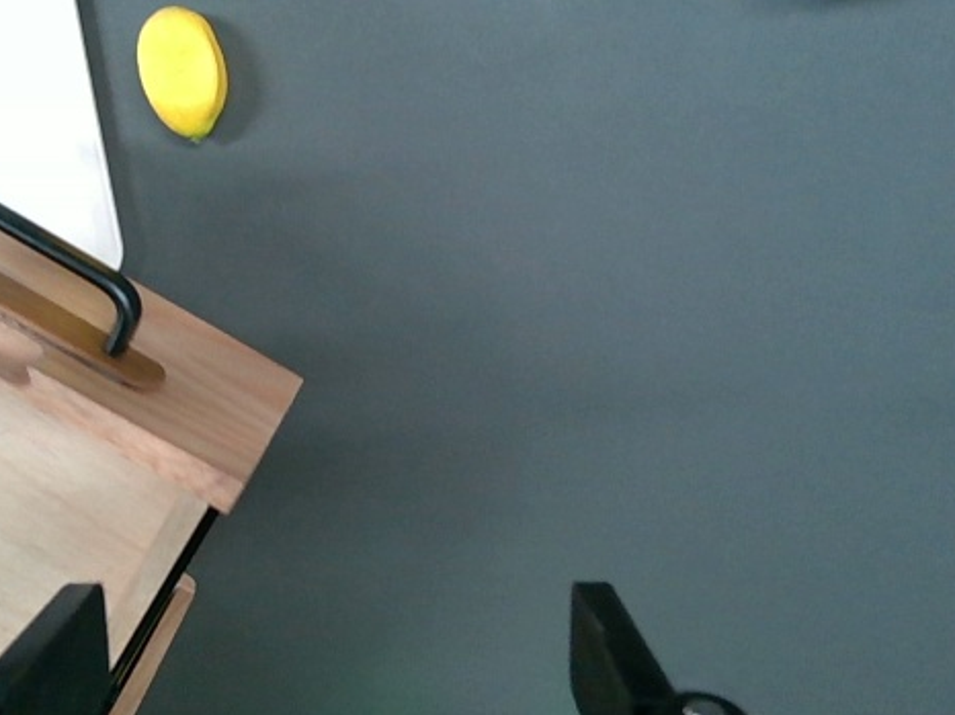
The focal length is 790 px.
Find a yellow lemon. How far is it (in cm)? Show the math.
Location: (181, 64)
Edge pixels: (162, 8), (204, 137)
Apparent span = sqrt((204 - 162)^2 + (137 - 8)^2) = 136 px
Physical span ≈ 8.5 cm
Distance from the camera = focal length * physical span / apparent span = 790 * 8.5 / 136 = 49.4 cm
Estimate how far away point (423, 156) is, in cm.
56.1
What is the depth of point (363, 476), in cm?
63.2
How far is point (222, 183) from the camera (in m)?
0.574
